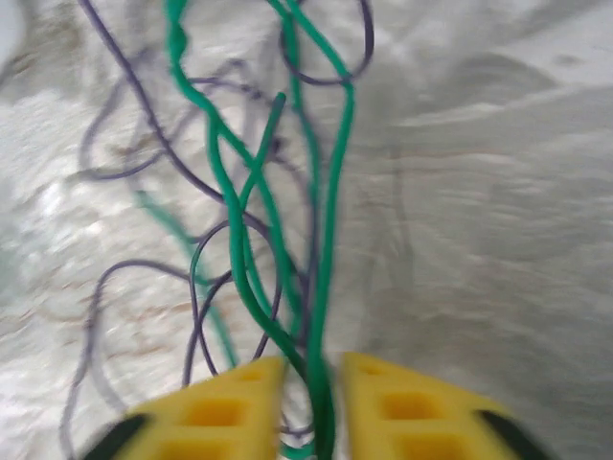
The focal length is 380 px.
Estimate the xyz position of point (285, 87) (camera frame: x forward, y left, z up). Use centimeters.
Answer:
(12.5, 0.7, 4.8)

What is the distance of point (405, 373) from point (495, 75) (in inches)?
3.00

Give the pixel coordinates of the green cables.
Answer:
[251,249]

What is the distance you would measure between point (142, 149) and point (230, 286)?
7.4cm

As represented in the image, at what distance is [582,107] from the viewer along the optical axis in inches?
3.36

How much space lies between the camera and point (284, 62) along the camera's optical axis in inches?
4.91

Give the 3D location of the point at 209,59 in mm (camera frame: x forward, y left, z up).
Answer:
(141, 37, 65)

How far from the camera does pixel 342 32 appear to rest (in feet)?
0.38

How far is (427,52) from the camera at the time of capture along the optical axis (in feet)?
0.34

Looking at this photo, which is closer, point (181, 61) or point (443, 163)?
point (443, 163)

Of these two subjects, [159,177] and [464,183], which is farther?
[159,177]

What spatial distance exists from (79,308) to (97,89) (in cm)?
10.8

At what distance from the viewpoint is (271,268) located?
0.422 feet

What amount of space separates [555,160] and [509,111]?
16mm

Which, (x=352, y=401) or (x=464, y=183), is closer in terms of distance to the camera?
(x=352, y=401)

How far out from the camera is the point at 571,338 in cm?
8.7

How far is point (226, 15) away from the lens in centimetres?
13.6

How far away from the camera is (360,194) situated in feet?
0.37
